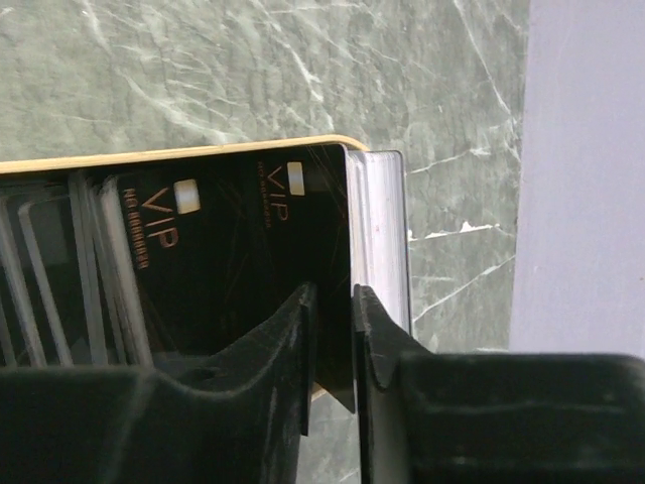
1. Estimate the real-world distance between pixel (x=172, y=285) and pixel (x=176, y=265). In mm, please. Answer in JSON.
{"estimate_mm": 8}
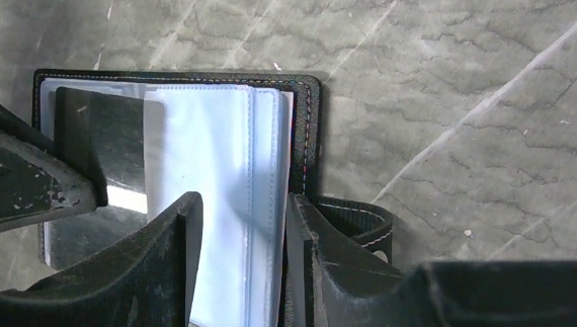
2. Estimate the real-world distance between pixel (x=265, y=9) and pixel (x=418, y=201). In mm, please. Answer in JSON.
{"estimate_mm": 84}
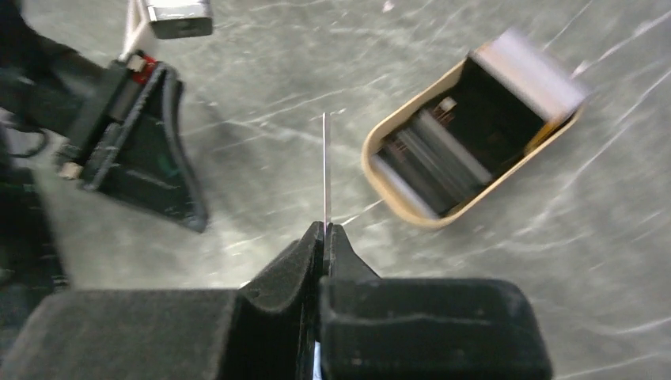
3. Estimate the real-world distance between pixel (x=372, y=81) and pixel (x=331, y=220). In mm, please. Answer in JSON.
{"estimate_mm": 151}
